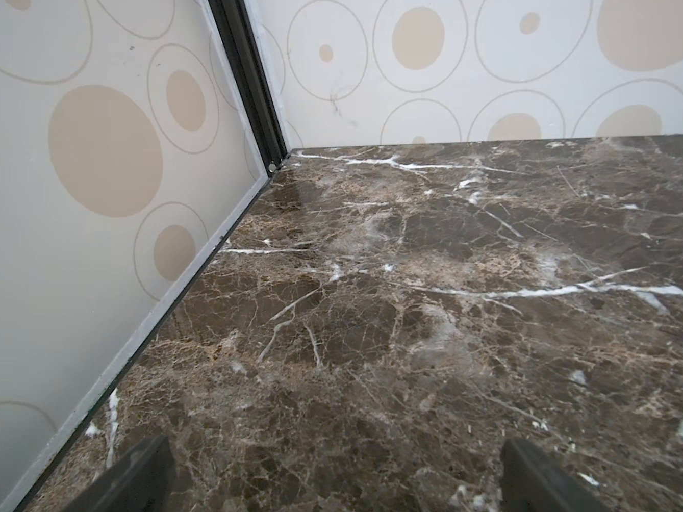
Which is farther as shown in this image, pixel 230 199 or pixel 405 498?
pixel 230 199

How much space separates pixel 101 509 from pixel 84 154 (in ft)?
0.975

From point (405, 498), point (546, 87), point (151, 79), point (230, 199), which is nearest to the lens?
point (405, 498)

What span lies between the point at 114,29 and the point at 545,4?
1.331 ft

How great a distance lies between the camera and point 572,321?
8.53 inches

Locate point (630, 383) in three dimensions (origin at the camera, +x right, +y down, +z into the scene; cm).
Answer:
(15.5, 6.4, 18.6)

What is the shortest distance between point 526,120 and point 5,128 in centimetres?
48.5

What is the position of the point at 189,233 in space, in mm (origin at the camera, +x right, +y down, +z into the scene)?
(-175, -24, 390)

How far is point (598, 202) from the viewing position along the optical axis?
0.290 metres

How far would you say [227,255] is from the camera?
1.073 ft

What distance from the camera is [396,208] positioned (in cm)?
33.4

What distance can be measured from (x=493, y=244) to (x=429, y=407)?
14.1cm

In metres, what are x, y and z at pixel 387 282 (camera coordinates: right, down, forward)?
(0.036, 0.020, 0.267)

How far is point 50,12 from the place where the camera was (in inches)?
9.91

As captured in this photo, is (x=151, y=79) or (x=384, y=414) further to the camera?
(x=151, y=79)

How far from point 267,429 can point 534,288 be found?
19.7 centimetres

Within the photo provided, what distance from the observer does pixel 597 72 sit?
36.4cm

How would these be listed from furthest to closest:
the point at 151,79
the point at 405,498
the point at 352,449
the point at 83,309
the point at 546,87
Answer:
the point at 546,87, the point at 151,79, the point at 83,309, the point at 352,449, the point at 405,498

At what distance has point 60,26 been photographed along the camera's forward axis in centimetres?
25.8

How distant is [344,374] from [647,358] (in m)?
0.171

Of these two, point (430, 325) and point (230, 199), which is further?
point (230, 199)

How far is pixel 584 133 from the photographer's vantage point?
398mm

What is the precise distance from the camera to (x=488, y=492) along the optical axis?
162 mm
